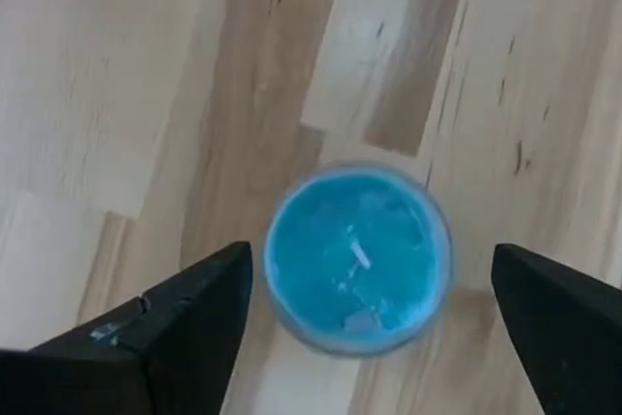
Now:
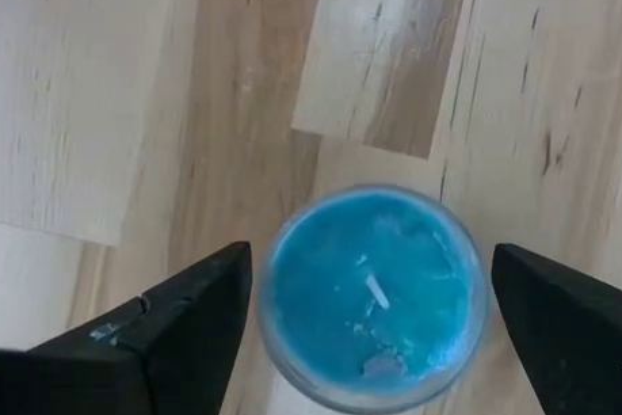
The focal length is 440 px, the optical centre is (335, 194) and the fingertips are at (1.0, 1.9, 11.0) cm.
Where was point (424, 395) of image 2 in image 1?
[396, 342]
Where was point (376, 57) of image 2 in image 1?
[376, 68]
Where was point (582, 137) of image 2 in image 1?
[548, 147]
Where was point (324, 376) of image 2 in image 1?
[312, 324]
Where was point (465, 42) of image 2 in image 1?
[452, 60]
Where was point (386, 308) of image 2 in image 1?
[367, 270]
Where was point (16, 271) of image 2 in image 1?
[43, 237]
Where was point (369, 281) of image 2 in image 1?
[354, 247]
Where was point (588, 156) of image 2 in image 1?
[553, 163]
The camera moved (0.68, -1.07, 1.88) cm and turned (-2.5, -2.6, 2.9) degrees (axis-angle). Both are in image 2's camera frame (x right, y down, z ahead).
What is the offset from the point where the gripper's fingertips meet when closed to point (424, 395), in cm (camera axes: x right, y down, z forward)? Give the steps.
Match in image 1: (396, 342)
Lens distortion: small
Without the rotation = (396, 342) rotated by (2.5, 2.6, -2.9) degrees = (422, 318)
Shift in y = 318 − 395 = -77 px
Pixels from centre = 318 − 194 = 124 px
Depth = (focal length × move down − pixels from centre × move ahead) / shift = (440 × (-1.07) − 124 × 1.88) / (-77) = (-470.8 − 233.12) / (-77) = -703.92 / (-77) = 9.1 cm
Right of the camera = (x − centre x) × depth / focal length = (424 − 335) × 9.1 / 440 = 1.8 cm
Down from the camera = (y − centre y) × depth / focal length = (395 − 194) × 9.1 / 440 = 4.2 cm
From the fingertips = (right, down, depth) − fingertips = (1.8, 4.2, 9.1) − (1.0, 1.9, 11.0) = (0.8, 2.3, -1.9) cm
Between the fingers? maybe
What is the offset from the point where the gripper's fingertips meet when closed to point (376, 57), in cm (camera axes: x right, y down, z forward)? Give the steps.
Match in image 1: (376, 68)
Lens distortion: small
Without the rotation = (376, 68) rotated by (2.5, 2.6, -2.9) degrees = (390, 44)
Shift in x = 390 − 376 = 14 px
Pixels from centre = 390 − 335 = 55 px
Depth = (focal length × move right − pixels from centre × move ahead) / shift = (440 × 0.68 − 55 × 1.88) / 14 = (299.2 − 103.4) / 14 = 195.8 / 14 = 14.0 cm
Right of the camera = (x − centre x) × depth / focal length = (376 − 335) × 14.0 / 440 = 1.3 cm
Down from the camera = (y − centre y) × depth / focal length = (57 − 194) × 14.0 / 440 = -4.4 cm
From the fingertips = (right, down, depth) − fingertips = (1.3, -4.4, 14.0) − (1.0, 1.9, 11.0) = (0.3, -6.3, 3.0) cm
Between the fingers? no
